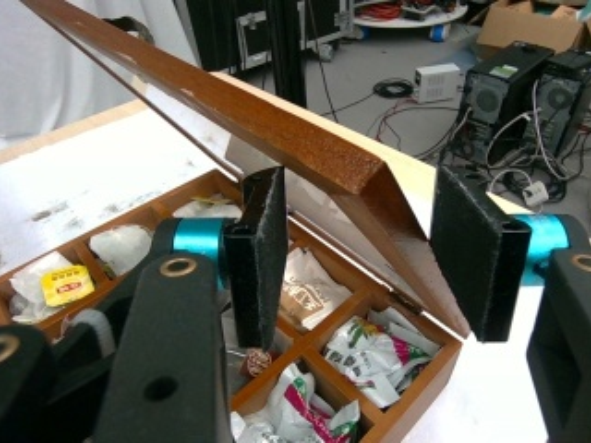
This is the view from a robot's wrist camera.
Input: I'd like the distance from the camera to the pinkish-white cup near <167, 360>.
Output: No pinkish-white cup in view.
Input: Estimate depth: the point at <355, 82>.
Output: 2.205 m.
